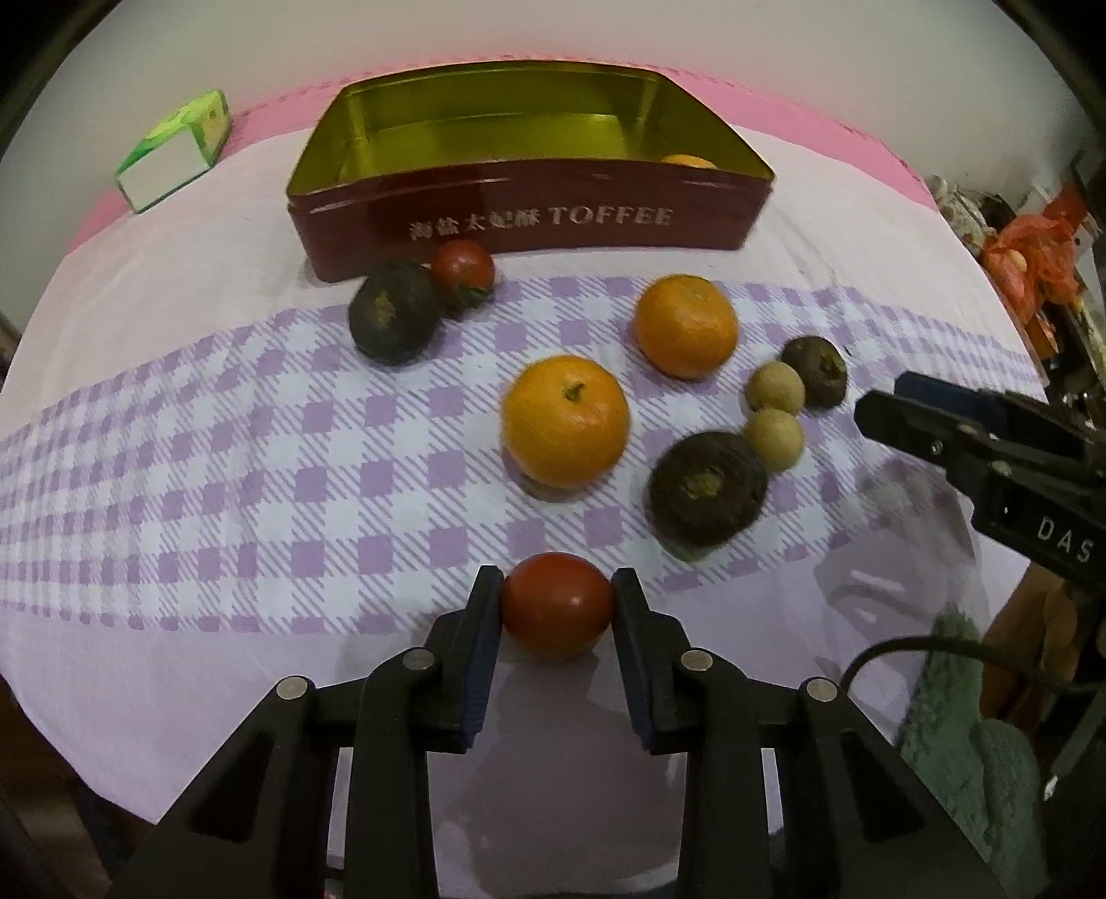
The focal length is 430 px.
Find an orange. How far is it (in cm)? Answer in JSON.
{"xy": [566, 413], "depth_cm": 11.9}
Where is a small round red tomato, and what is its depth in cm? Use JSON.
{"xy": [558, 600], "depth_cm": 10.2}
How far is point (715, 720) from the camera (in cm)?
5.9
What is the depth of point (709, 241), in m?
0.19
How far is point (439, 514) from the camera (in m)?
0.14
